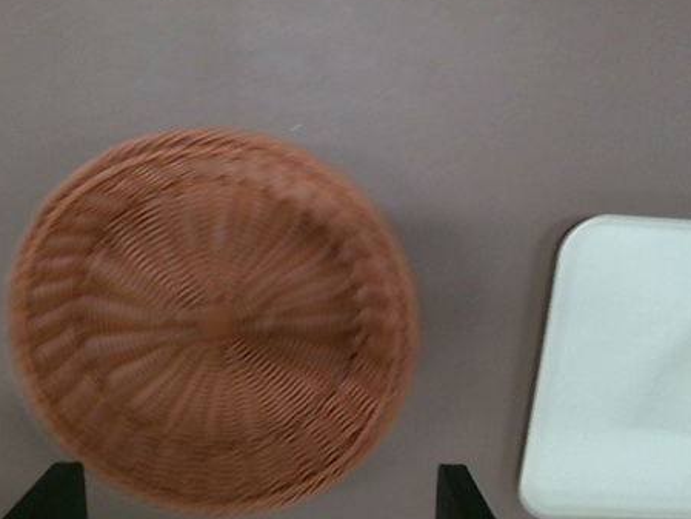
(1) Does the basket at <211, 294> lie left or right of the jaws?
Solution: left
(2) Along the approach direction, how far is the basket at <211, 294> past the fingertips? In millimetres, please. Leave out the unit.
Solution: 303
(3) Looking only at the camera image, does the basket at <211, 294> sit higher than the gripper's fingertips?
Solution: yes
